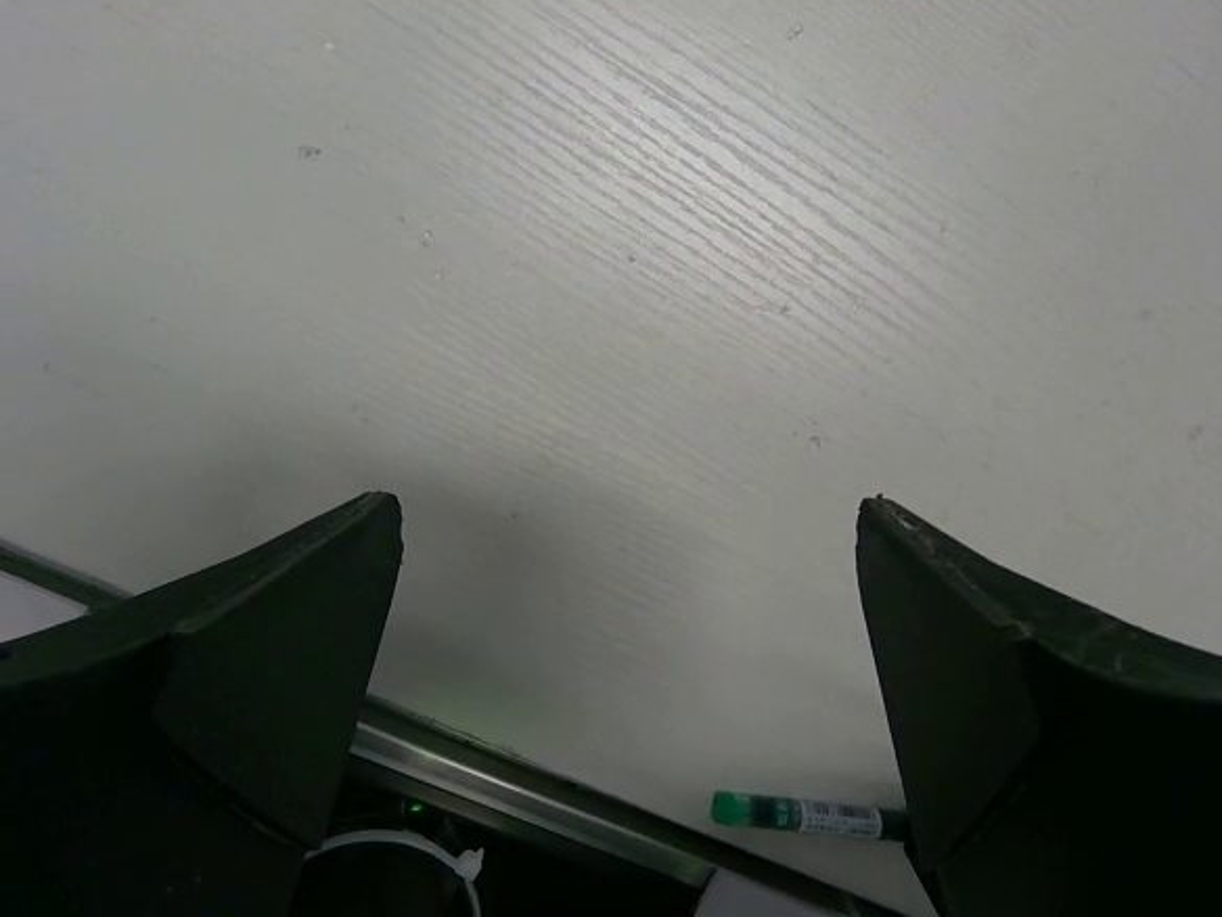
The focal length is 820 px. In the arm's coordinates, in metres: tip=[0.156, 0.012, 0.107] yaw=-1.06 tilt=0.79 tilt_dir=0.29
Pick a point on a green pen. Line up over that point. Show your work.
Green pen: pixel (733, 807)
Spot straight below the gripper: (565, 437)
Gap right in the picture: about 0.054 m
Gap up in the picture: about -0.123 m
Picture right, in the arm's axes = (cos(yaw), sin(yaw)) = (cos(-1.06), sin(-1.06)) = (0.489, -0.872)
Picture up, in the arm's axes = (-sin(yaw), cos(yaw)) = (0.872, 0.489)
Move = gap right * picture right + gap up * picture up = 0.054 * (0.489, -0.872) + (-0.123) * (0.872, 0.489) = (-0.081, -0.107) m
New position = tip + move = (0.156, 0.012) + (-0.081, -0.107) = (0.075, -0.095) m
Length of the move = sqrt((-0.081)^2 + (-0.107)^2) = 0.134 m
Lined up to begin with (within 0.02 m)? 0.134 >= 0.02, so no
